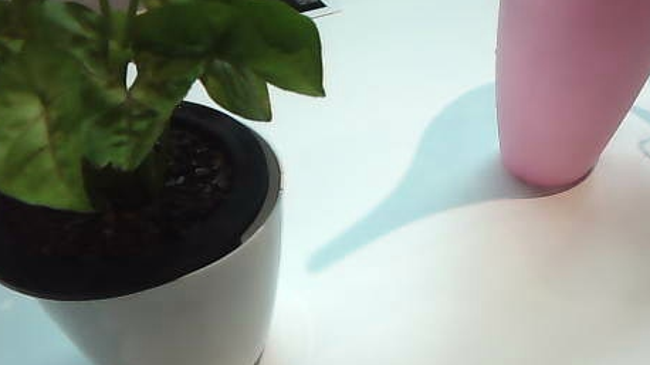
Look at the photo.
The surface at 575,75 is 5 in above the tabletop.
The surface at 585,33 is 6 in above the tabletop.
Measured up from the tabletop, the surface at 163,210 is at 5 in.
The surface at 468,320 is 0 in above the tabletop.
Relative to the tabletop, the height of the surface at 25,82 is 8 in.
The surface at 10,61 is 8 in above the tabletop.
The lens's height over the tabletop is 13 in.
